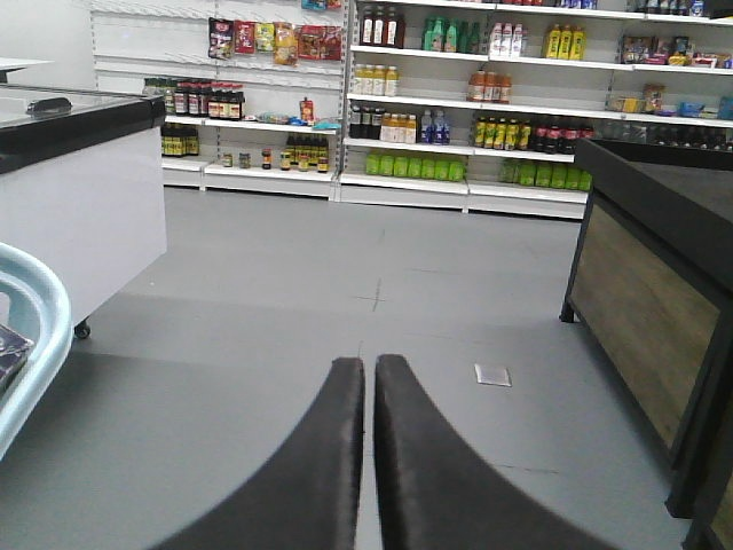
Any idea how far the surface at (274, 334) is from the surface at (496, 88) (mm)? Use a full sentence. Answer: The segment joining the surface at (274, 334) and the surface at (496, 88) has a length of 2531 millimeters.
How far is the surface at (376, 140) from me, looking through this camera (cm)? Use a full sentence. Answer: The surface at (376, 140) appears at a camera distance of 389.2 centimeters.
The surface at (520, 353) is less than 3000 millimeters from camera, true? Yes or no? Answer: yes
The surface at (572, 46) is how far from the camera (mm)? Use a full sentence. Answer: In camera coordinates, the surface at (572, 46) has a depth of 3675 millimeters.
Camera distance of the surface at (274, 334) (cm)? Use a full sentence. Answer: The range from the camera to the surface at (274, 334) is 211.3 centimeters.
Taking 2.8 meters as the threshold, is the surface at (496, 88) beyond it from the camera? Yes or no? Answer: yes
